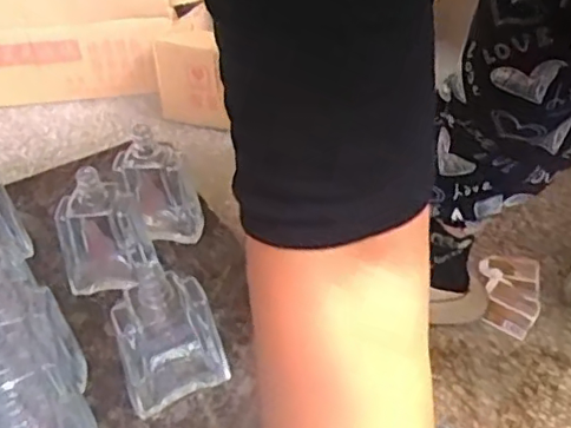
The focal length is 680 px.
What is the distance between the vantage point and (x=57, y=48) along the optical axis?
144.6 cm

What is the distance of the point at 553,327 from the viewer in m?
0.95

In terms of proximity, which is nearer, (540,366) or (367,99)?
(367,99)

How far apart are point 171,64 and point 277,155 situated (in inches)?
42.94

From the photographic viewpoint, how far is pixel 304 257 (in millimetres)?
264

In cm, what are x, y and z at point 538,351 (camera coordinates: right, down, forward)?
(34.3, 18.6, 92.7)

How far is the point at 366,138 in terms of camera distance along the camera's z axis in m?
0.26

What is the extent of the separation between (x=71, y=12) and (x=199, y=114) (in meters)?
0.36

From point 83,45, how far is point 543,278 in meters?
1.03

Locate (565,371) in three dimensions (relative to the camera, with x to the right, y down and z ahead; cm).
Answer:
(36.6, 20.6, 89.5)

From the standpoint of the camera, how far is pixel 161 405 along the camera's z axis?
29.29 inches

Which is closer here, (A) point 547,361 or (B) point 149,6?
(A) point 547,361

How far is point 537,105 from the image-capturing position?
0.64 meters

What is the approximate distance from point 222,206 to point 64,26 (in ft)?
1.92

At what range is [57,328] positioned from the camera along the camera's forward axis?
714mm

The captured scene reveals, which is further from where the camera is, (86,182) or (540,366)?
(540,366)

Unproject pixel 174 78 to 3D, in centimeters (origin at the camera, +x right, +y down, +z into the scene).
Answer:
(-21.7, -26.5, 131.3)

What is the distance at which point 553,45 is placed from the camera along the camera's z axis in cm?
57.5

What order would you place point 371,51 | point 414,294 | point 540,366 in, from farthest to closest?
point 540,366 → point 414,294 → point 371,51

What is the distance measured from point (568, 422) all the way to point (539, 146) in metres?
0.36

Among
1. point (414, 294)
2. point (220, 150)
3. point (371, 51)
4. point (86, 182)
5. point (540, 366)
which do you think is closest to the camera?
point (371, 51)

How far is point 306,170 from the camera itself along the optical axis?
0.27 metres

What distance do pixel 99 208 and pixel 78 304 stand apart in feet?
0.52
